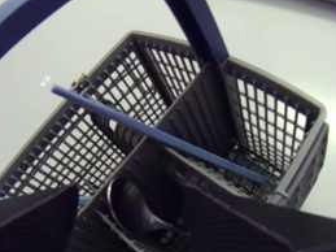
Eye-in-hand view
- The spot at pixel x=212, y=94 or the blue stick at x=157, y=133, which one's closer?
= blue stick at x=157, y=133
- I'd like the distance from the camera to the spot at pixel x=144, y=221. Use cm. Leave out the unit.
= 15.4
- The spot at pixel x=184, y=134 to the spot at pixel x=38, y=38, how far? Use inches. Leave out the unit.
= 17.5
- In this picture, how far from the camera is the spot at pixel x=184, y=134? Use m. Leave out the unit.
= 0.182
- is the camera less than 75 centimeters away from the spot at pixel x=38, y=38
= yep
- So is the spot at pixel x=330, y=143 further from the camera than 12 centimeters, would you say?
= yep
